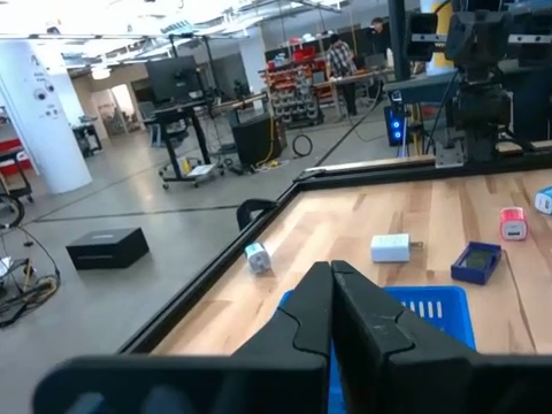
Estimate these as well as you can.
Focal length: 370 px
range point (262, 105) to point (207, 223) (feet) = 7.8
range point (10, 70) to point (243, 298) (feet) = 17.3
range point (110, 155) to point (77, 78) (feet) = 3.7
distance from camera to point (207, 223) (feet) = 10.5
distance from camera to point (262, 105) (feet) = 16.4
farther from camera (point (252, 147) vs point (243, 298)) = point (252, 147)
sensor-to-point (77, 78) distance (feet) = 17.1
